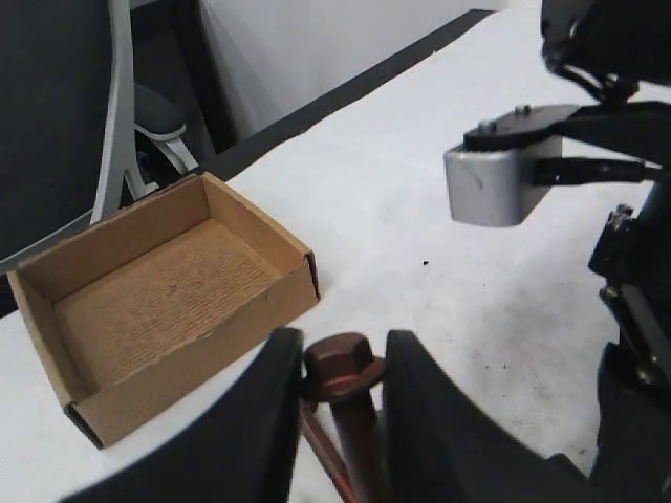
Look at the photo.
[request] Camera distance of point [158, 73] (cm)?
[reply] 135.5 centimeters
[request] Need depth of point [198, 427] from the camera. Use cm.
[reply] 7.6 centimeters
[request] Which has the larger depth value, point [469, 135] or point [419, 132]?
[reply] point [419, 132]
